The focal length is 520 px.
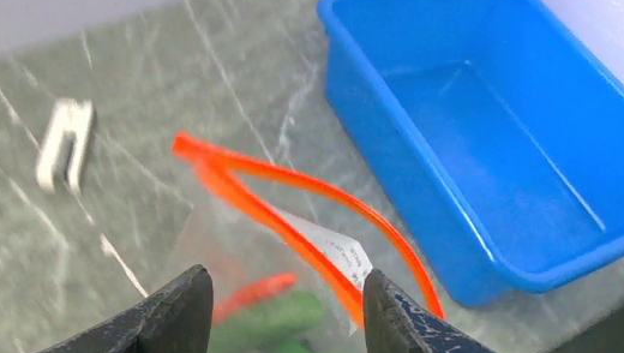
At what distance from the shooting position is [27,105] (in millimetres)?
569

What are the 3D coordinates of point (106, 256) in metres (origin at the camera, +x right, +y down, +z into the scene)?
(-0.195, 0.076, 0.484)

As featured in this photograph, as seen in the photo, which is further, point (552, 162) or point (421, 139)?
point (552, 162)

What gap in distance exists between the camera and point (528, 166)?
672 mm

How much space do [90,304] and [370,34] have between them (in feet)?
1.431

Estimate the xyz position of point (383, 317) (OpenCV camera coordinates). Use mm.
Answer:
(16, 31, 113)

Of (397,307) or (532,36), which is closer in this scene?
(397,307)

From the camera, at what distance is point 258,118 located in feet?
2.060

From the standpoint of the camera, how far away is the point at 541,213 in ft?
2.071

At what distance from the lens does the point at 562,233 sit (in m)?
0.619

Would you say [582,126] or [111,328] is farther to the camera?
[582,126]

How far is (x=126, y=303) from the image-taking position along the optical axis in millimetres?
461

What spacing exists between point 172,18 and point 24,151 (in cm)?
27.3

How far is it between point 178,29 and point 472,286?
48.6 centimetres

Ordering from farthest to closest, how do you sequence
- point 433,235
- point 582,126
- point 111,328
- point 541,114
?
point 541,114 > point 582,126 > point 433,235 > point 111,328

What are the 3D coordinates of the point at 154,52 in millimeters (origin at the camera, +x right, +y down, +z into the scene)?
(-197, -154, 656)

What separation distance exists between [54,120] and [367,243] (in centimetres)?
34.8

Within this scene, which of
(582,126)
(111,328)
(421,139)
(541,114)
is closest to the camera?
(111,328)

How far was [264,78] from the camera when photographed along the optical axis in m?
0.671

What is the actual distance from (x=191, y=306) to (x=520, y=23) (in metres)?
0.687

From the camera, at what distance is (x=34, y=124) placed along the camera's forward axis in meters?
0.555

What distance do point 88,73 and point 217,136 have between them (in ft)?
0.566

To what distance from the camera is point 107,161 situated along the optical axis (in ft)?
1.796
